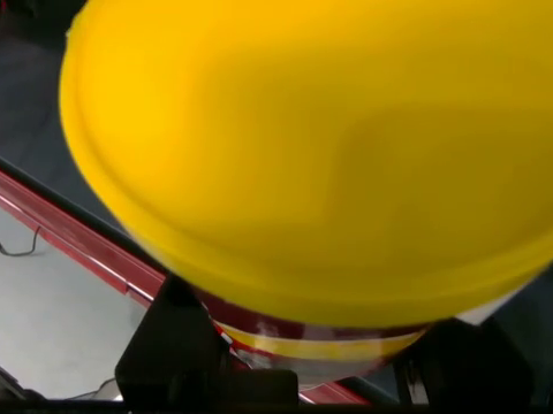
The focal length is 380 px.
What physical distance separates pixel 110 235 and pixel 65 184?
7.9cm

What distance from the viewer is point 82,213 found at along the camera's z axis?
0.337 metres

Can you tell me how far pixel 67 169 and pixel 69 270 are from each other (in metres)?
1.079

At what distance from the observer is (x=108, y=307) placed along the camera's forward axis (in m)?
1.211

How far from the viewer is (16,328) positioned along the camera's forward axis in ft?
4.055

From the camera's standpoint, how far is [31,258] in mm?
1322

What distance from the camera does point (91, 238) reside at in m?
0.326

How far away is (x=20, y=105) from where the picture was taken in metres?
0.413

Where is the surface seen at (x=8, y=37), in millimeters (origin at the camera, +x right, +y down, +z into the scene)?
(-341, -216, 477)

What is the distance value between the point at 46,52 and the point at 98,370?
100.9cm

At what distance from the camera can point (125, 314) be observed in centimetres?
119.4

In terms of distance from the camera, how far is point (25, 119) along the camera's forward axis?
1.319 feet

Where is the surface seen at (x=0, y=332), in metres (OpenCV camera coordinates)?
(-0.909, 0.416, 1.237)

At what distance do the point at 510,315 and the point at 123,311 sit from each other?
1.167 m

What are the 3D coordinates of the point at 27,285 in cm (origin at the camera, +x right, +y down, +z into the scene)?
(-85.5, 27.1, 128.7)

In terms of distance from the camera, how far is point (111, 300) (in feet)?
4.002
